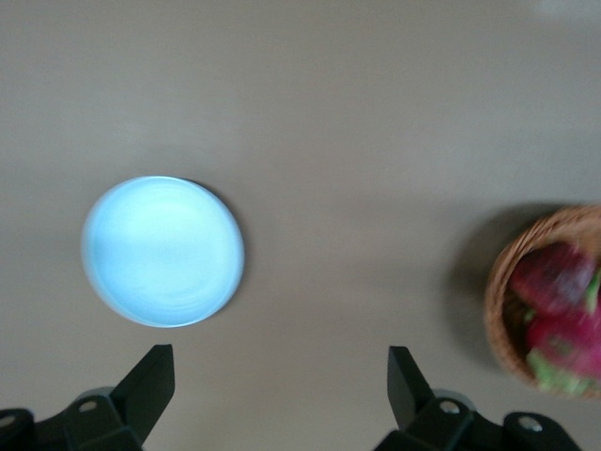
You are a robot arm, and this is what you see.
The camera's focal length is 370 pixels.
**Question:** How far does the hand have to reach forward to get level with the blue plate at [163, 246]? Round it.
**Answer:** 32 centimetres

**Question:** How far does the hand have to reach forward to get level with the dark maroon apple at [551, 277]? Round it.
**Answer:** 23 centimetres

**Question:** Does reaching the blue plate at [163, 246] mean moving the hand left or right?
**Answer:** left

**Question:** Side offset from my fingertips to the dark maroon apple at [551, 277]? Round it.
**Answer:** 28 centimetres to the right

